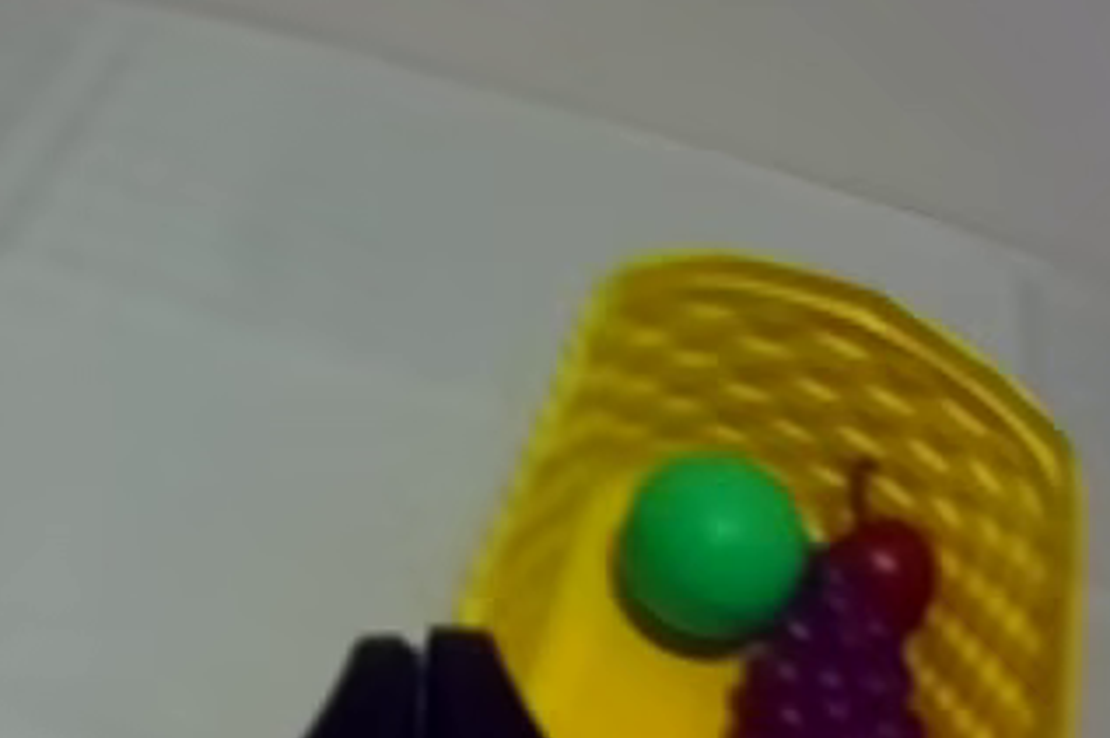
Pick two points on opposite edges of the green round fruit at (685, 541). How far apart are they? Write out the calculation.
Actual size ~ 6.3 cm
Endpoints: (627, 512), (793, 595)
Apparent size = sqrt((793 - 627)**2 + (595 - 512)**2) = 186 px
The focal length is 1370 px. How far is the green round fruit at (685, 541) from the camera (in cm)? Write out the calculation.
Distance = focal length * actual size / apparent size = 1370 * 6.3 / 186 = 46.4 cm
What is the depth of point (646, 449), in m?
0.504
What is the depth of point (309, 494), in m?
0.489
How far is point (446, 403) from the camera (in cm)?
52.8
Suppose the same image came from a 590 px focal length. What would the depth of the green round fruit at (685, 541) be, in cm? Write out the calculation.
Distance = focal length * actual size / apparent size = 590 * 6.3 / 186 = 20.0 cm
